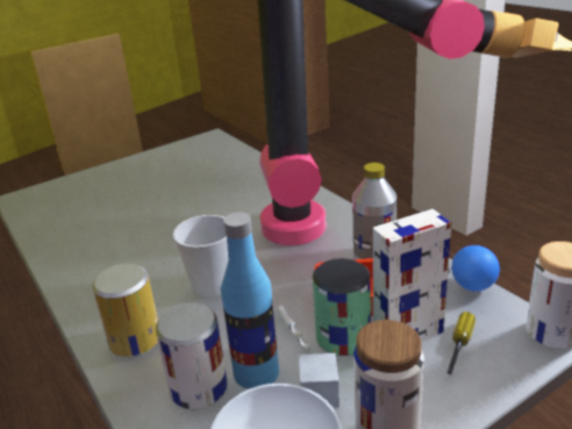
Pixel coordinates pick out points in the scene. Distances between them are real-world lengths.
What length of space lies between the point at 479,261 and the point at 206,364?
413 mm

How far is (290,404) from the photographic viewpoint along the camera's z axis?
696 mm

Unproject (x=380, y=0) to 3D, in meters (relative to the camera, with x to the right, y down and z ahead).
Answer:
(0.143, -0.323, 0.879)

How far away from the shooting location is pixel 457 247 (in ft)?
6.99

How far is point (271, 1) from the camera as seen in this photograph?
2.747 ft

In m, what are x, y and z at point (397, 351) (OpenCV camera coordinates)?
(0.108, 0.133, 0.581)

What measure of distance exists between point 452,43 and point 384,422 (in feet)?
1.98

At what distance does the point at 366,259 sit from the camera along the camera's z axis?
909mm

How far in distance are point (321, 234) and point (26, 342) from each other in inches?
48.99

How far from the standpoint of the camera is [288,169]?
0.95 metres

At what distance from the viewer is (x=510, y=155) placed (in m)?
2.74

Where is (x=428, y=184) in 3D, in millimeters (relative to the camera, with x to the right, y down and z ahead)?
(543, -116, 2255)

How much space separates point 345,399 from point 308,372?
62mm

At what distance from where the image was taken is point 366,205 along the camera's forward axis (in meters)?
0.89

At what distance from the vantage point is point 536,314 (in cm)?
76.4

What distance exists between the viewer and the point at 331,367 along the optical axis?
0.71 m
